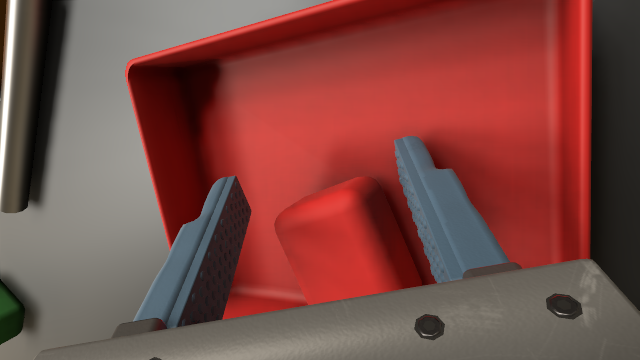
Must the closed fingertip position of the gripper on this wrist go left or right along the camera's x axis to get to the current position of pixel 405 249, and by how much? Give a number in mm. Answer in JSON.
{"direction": "right", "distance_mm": 37}

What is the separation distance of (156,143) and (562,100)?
17.5cm

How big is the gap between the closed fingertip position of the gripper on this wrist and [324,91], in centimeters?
4.0

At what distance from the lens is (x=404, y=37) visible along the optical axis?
0.14 metres

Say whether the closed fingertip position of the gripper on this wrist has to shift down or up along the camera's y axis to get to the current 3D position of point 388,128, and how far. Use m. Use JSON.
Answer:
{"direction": "up", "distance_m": 0.021}

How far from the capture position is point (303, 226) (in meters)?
0.14

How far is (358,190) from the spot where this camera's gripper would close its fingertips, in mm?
22

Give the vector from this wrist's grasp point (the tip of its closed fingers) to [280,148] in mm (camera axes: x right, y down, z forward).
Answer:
(-19, -15, 27)

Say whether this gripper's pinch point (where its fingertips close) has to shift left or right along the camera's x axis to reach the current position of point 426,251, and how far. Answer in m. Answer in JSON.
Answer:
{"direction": "right", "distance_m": 0.034}

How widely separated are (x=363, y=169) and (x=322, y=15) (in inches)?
2.67

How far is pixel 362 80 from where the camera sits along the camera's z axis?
0.506 ft

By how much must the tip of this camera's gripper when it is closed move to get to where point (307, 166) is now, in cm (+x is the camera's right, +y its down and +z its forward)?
(-0.6, -0.5, 2.3)

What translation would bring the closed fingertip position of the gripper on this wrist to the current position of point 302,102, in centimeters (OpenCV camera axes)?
(-0.8, -3.5, 1.5)

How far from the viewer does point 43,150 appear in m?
0.28

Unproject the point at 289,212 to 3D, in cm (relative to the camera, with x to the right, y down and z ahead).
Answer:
(-1.3, 1.3, 15.0)

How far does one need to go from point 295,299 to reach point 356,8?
5.87 inches

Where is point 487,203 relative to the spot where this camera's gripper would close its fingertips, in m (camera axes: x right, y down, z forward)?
(0.068, 0.011, -0.009)

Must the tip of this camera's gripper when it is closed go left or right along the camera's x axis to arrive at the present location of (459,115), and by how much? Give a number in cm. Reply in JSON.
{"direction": "right", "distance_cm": 5.5}

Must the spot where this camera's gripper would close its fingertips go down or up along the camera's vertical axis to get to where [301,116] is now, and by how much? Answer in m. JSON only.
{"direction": "up", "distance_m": 0.029}

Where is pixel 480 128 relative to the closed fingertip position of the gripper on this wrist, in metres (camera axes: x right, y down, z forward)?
(0.062, -0.019, -0.015)
